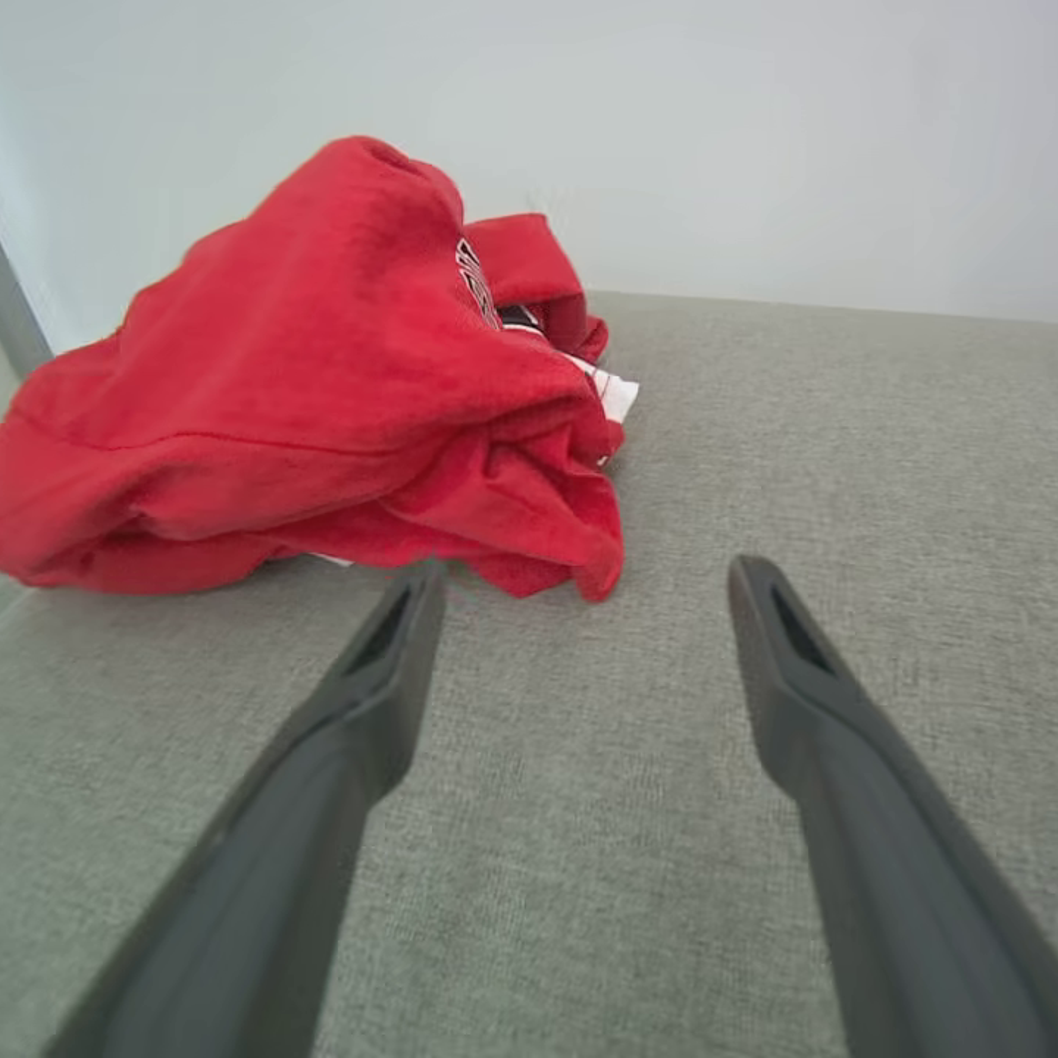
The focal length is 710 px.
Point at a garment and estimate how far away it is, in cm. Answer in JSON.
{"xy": [296, 382], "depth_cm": 17.2}
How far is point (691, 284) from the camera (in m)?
0.609
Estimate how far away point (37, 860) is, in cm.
18.4
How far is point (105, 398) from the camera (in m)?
0.189
